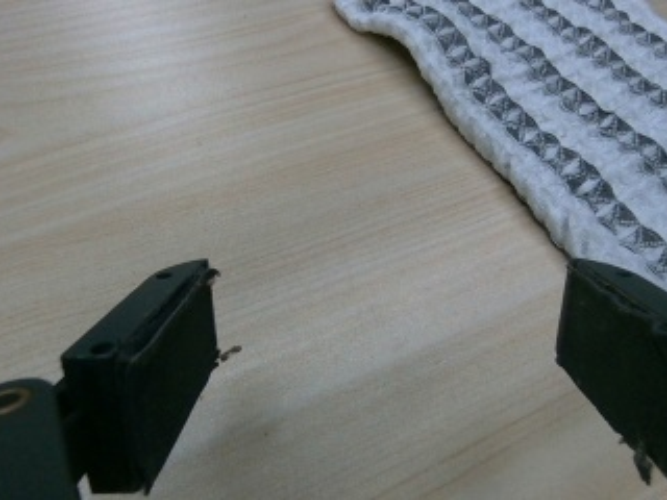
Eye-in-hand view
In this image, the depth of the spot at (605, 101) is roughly 0.196 m.
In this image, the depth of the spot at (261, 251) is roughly 0.141 m.
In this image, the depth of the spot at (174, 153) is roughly 0.159 m.
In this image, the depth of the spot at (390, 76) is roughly 0.193 m.
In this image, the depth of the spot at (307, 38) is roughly 0.202 m.
